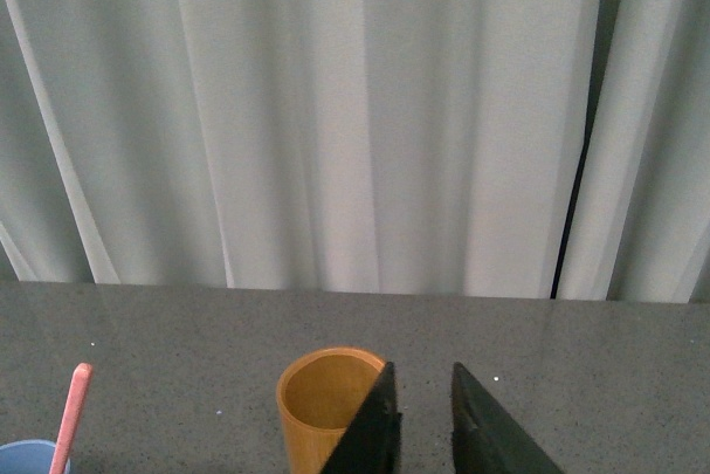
Relative to the gripper, is the pink chopstick near (82,376) on the left?
a: Yes
b: No
a: Yes
Along the line the hand is pointing, how far ahead of the fingertips does the pink chopstick near (82,376) lie?
a: 3.4 inches
b: 5.5 inches
a: 3.4 inches
From the gripper's perspective, how far above or below its aim is the pink chopstick near (82,376)?
a: down by 3.2 inches
b: up by 3.2 inches
a: down by 3.2 inches
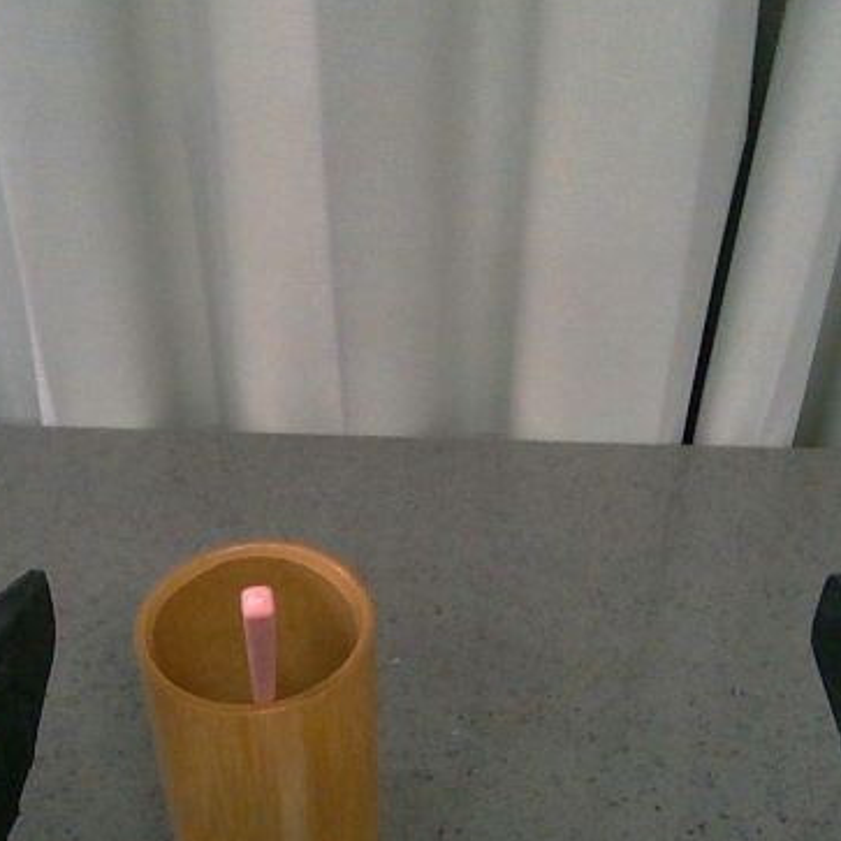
Relative to the gripper, is the pink chopstick near (256,598) on the left?
a: Yes
b: No
a: Yes
Along the line the hand is pointing, how far ahead of the fingertips does the pink chopstick near (256,598) lie?
a: 4.9 inches
b: 12.8 inches
c: 3.0 inches
d: 7.9 inches
c: 3.0 inches
From the gripper's perspective, how far above or below its aim is the pink chopstick near (256,598)?
a: down by 2.8 inches
b: up by 2.8 inches
a: down by 2.8 inches
